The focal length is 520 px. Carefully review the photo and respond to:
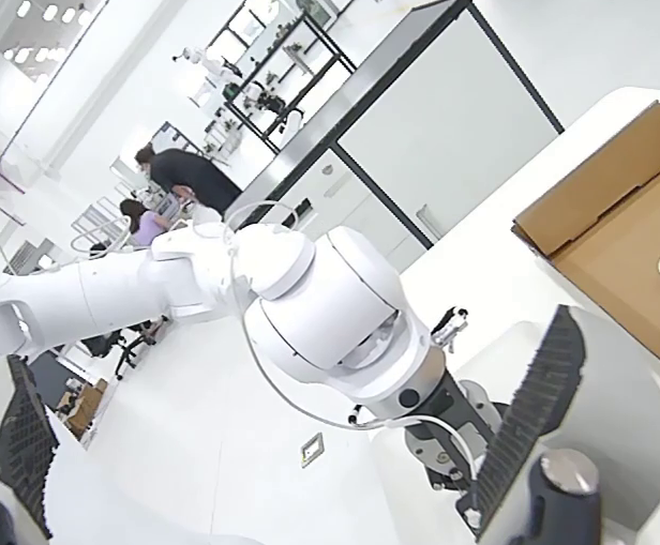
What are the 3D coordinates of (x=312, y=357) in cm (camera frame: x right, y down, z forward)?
(-1.8, 6.0, 35.1)

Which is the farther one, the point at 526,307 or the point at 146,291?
the point at 526,307

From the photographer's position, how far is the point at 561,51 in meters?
2.894

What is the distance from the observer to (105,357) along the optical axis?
5821 millimetres

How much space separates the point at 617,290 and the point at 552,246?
122 mm

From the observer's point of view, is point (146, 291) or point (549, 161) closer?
point (146, 291)

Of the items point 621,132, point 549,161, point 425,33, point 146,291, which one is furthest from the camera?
point 425,33

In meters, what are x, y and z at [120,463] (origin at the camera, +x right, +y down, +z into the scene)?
(-1.685, 1.496, 3.773)

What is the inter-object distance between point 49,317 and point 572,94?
8.340ft

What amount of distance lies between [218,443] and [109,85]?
4573 millimetres

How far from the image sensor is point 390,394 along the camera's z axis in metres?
0.364

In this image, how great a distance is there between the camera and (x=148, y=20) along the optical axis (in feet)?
18.230

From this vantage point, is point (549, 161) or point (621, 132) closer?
point (621, 132)

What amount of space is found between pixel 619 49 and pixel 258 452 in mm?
2472

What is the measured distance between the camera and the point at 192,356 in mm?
4265

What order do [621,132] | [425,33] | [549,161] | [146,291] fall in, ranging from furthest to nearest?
[425,33], [549,161], [621,132], [146,291]

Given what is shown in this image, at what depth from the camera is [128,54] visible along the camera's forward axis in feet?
18.435

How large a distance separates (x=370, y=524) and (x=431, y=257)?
38.78 inches

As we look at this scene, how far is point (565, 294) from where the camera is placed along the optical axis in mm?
599

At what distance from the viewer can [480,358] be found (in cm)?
62.8

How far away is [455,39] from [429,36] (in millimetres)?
53

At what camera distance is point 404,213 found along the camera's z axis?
3.699 ft

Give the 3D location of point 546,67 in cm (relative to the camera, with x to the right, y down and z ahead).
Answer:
(111.9, -107.5, 288.6)
